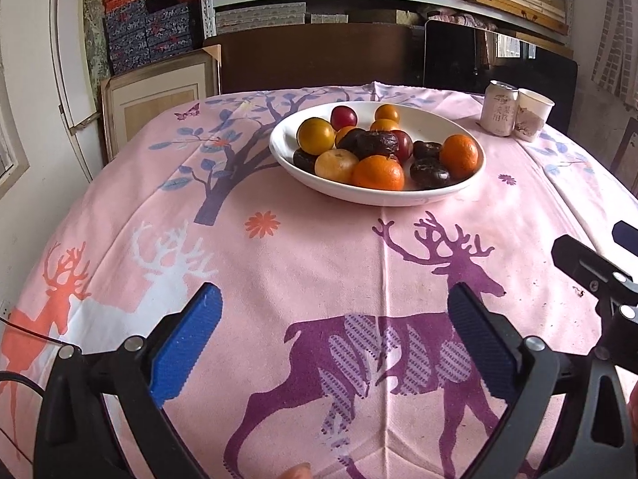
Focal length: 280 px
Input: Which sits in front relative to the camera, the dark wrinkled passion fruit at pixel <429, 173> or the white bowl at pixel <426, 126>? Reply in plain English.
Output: Between the white bowl at pixel <426, 126> and the dark wrinkled passion fruit at pixel <429, 173>, the nearer to the camera turns out to be the dark wrinkled passion fruit.
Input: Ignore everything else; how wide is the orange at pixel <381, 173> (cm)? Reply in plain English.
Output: The physical width of the orange at pixel <381, 173> comes out to 3.0cm.
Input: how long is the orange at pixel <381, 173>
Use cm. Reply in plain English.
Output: The span of the orange at pixel <381, 173> along its longest direction is 4.5cm.
